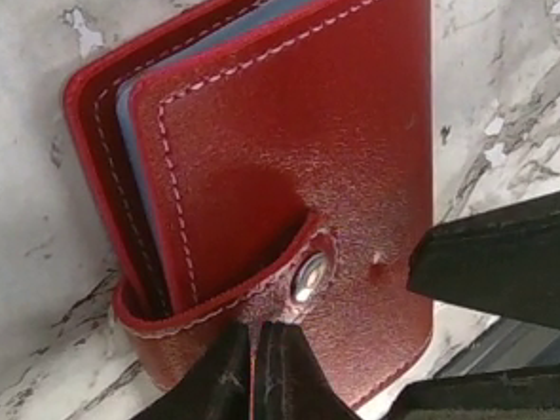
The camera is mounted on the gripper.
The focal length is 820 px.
Depth of the spot at (x=103, y=413) from the viewer?
16.5 centimeters
Nearer to camera: the spot at (x=130, y=84), or the spot at (x=350, y=236)?
the spot at (x=130, y=84)
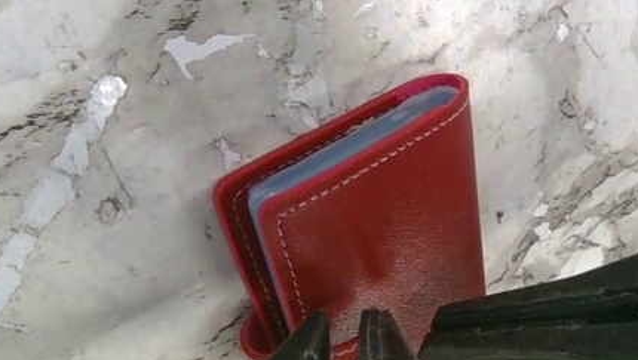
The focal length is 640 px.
Depth of the spot at (x=333, y=57) from the viewer?
16.6 centimeters
Nearer to camera: the spot at (x=537, y=68), or the spot at (x=166, y=185)?
the spot at (x=166, y=185)
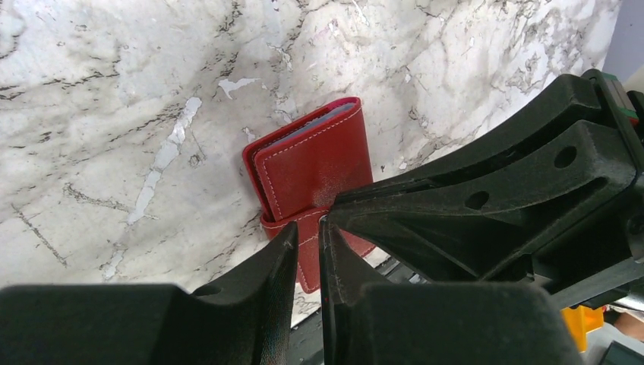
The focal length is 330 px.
Depth of the spot at (x=233, y=177) from the viewer?
17.0 centimeters
Nearer to camera: the spot at (x=566, y=153), or the spot at (x=132, y=58)?
the spot at (x=566, y=153)
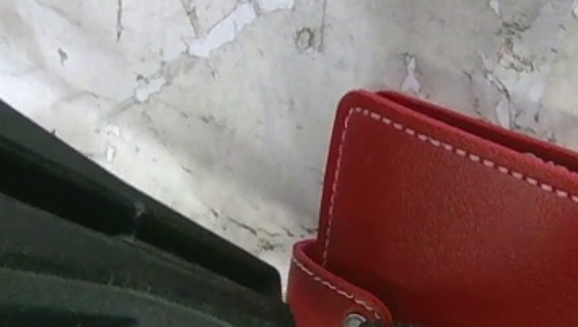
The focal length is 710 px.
Depth of the spot at (x=0, y=230) from the viewer?
10.7 centimeters
Nearer to camera: the spot at (x=383, y=222), or the spot at (x=165, y=265)?
the spot at (x=165, y=265)
